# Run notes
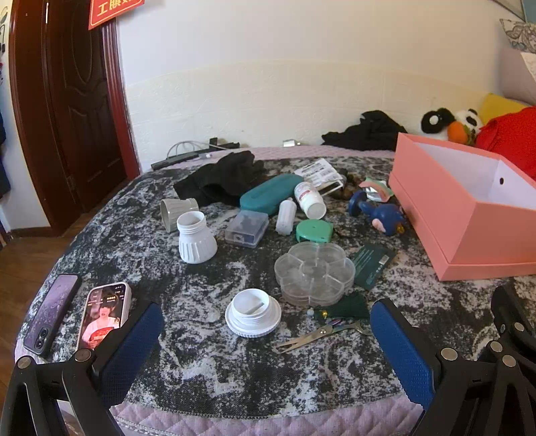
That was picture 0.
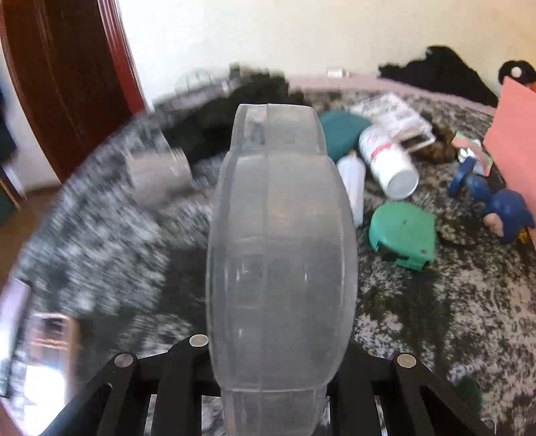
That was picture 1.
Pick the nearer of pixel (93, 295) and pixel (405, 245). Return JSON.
{"answer": "pixel (405, 245)"}
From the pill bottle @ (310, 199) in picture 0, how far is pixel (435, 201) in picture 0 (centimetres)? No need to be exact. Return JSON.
{"answer_cm": 22}
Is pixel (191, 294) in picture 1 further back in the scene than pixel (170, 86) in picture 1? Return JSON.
{"answer": false}
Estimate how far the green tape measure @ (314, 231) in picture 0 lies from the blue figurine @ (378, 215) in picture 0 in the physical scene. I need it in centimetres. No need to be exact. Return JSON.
{"answer_cm": 11}
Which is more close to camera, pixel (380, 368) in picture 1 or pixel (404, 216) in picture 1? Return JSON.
{"answer": "pixel (380, 368) in picture 1"}
